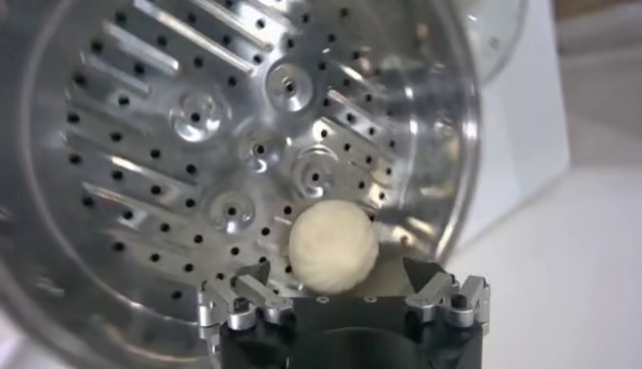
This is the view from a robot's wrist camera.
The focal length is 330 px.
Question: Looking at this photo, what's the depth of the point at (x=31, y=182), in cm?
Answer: The point at (x=31, y=182) sits 19.3 centimetres from the camera.

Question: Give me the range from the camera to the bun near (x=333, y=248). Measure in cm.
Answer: Looking through the camera, the bun near (x=333, y=248) is about 23.6 centimetres away.

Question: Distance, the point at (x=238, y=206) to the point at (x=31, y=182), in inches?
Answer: From the point at (x=238, y=206) to the point at (x=31, y=182) it is 4.8 inches.

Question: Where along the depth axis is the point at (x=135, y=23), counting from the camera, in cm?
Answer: The distance from the camera to the point at (x=135, y=23) is 20.4 centimetres.

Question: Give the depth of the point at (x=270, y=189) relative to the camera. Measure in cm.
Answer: The point at (x=270, y=189) lies at roughly 25.7 centimetres from the camera.

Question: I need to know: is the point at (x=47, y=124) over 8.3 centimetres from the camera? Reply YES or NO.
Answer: YES

